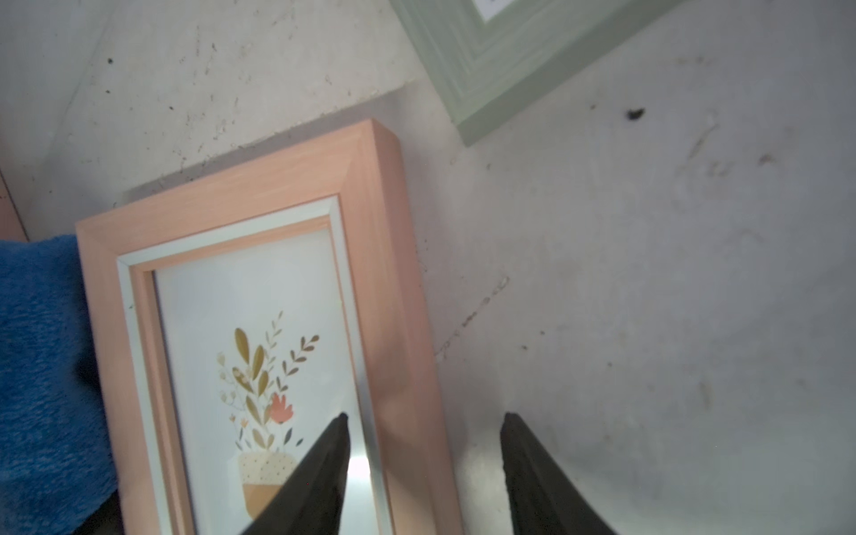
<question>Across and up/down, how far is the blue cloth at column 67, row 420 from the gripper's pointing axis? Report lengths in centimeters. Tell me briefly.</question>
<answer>Move 14.8 cm left and 2.1 cm down.</answer>
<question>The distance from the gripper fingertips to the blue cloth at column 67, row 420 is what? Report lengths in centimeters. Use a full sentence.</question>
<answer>The distance from the fingertips to the blue cloth is 15.1 cm.</answer>
